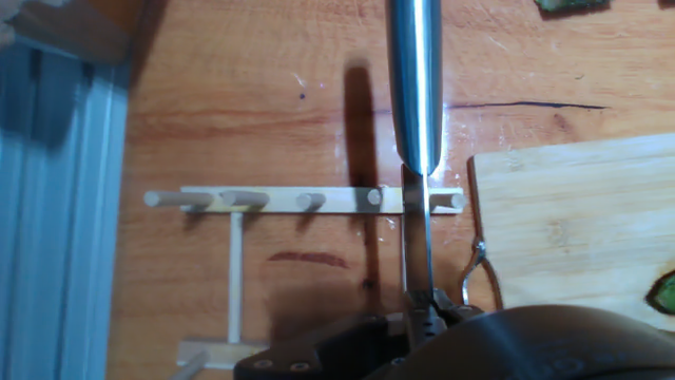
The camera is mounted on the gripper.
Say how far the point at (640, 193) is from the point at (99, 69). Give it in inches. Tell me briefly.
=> The point at (640, 193) and the point at (99, 69) are 16.8 inches apart.
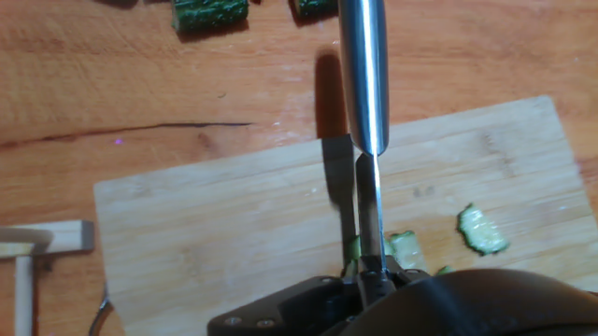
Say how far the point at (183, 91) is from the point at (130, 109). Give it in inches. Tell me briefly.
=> The point at (183, 91) and the point at (130, 109) are 1.6 inches apart.
